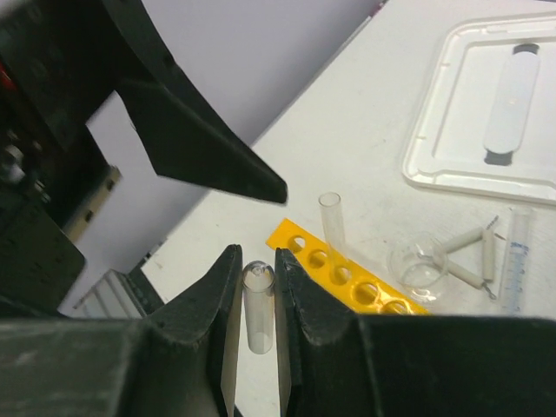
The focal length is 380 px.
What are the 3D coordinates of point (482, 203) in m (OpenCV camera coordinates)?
(0.240, -0.006, 0.448)

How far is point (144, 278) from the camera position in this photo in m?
0.620

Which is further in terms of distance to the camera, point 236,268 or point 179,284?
point 179,284

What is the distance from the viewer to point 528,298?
383mm

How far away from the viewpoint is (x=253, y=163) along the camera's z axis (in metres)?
0.173

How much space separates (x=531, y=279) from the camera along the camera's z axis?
390mm

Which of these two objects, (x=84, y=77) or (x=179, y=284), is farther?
(x=179, y=284)

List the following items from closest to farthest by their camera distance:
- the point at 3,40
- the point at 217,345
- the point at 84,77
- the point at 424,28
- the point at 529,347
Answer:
the point at 529,347, the point at 217,345, the point at 3,40, the point at 84,77, the point at 424,28

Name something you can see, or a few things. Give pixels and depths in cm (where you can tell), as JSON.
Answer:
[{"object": "clear test tube", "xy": [258, 300]}, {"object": "yellow rack", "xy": [343, 274], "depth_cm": 38.6}]

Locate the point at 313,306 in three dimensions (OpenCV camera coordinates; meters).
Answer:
(0.008, 0.022, 0.086)

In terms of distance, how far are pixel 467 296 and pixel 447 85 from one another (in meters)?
0.308

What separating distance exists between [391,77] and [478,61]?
0.400 ft

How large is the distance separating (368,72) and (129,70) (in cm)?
55.2

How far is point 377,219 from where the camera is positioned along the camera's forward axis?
49.4 cm

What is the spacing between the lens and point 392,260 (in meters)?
0.459

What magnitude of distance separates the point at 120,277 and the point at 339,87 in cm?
49.8

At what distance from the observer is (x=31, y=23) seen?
12.2 centimetres

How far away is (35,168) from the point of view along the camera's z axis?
0.147 meters
